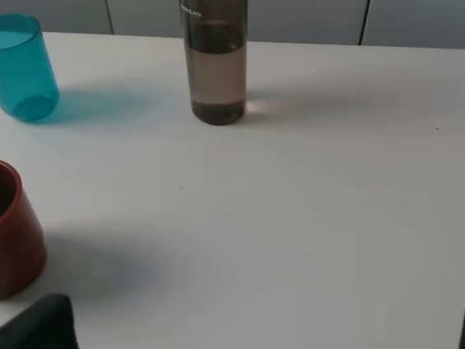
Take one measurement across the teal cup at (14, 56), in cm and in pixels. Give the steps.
True size ≈ 11.1 cm
Endpoints: (2, 14), (33, 121)
Apparent size = √((33 - 2)² + (121 - 14)²) = 111 px
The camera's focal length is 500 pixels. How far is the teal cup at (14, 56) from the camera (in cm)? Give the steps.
Distance from the camera = focal length · true size / apparent size = 500 · 11.1 / 111 = 50.0 cm
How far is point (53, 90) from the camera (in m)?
0.543
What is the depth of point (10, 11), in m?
0.785
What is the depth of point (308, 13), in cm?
74.9
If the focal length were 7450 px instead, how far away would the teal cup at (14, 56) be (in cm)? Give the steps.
Distance from the camera = focal length · true size / apparent size = 7450 · 11.1 / 111 = 745.0 cm
